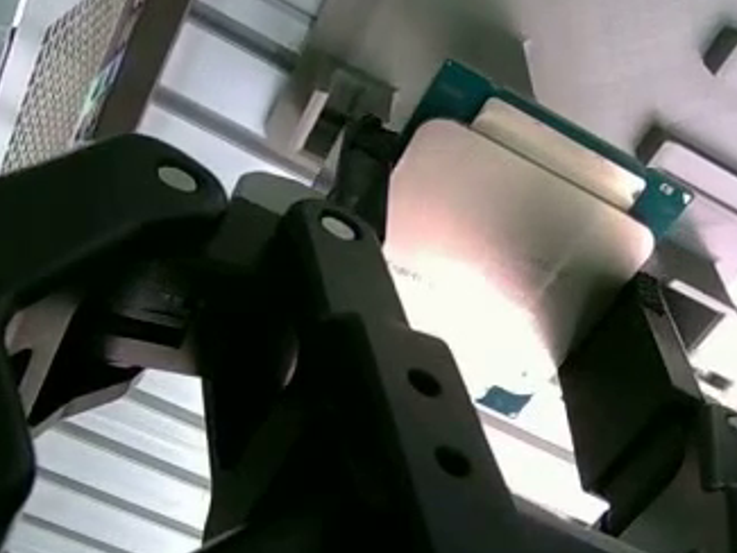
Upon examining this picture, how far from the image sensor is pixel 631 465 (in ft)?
0.424

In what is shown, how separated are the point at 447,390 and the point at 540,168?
0.242ft

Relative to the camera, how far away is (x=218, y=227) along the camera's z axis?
114 millimetres

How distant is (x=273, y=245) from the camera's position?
0.117 m

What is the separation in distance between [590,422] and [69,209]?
0.087 m

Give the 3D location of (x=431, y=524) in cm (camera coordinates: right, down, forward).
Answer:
(0.5, 2.0, 7.3)

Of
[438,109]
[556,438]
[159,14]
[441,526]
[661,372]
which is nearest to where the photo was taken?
[441,526]

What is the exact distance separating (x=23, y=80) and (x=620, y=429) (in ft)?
0.544

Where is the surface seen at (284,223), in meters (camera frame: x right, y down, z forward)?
(-0.011, -0.007, 0.118)

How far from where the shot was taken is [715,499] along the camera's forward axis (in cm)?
10.4

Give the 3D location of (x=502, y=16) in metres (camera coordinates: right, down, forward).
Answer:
(0.052, -0.100, 0.347)

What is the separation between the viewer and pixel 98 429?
47.0 centimetres

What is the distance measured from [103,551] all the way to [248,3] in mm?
338

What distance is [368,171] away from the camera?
151 mm

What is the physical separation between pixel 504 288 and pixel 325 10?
228 millimetres

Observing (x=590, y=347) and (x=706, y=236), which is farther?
(x=706, y=236)

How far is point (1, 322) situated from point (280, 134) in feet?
1.005

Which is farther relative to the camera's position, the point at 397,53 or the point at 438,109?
the point at 397,53

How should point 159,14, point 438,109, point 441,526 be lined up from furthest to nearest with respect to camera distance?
point 159,14, point 438,109, point 441,526

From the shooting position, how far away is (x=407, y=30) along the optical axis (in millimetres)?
352

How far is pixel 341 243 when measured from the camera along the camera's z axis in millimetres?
112

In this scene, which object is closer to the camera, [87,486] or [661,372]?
[661,372]

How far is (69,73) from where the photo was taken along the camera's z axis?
27.5 cm
